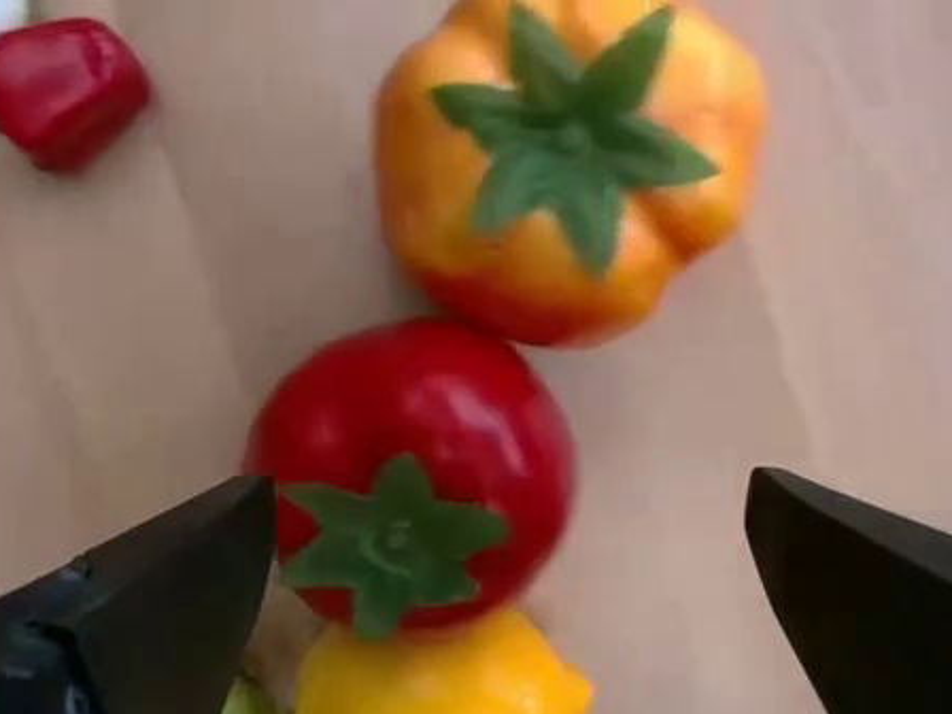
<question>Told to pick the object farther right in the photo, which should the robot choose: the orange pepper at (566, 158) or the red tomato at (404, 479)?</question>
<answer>the orange pepper</answer>
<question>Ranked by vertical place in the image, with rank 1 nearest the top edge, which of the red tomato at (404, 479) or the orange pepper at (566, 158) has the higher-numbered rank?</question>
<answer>the red tomato</answer>
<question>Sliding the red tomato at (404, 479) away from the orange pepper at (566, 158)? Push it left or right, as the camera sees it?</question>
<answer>left</answer>
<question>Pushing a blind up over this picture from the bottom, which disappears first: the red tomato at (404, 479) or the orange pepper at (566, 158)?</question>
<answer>the red tomato</answer>
